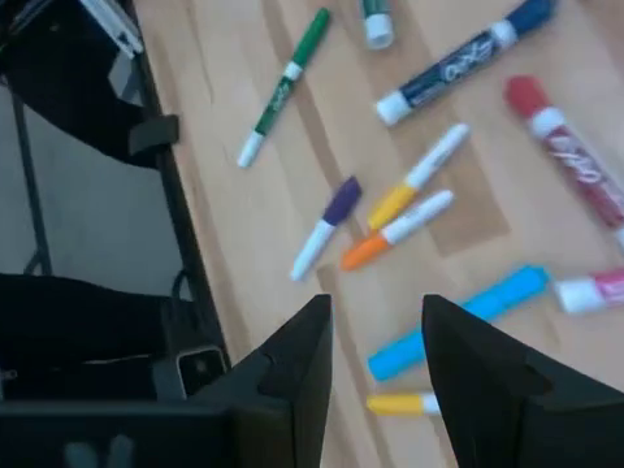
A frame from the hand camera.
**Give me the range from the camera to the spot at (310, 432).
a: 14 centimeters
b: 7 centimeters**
b: 7 centimeters

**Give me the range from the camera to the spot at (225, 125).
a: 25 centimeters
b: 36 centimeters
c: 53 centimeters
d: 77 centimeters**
b: 36 centimeters

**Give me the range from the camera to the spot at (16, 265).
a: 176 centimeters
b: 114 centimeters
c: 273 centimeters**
a: 176 centimeters

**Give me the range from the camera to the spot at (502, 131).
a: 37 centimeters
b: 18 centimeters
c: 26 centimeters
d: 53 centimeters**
c: 26 centimeters

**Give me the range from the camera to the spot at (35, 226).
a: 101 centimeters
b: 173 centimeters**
b: 173 centimeters

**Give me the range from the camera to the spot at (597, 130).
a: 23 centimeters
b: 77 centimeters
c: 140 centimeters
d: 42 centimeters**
a: 23 centimeters

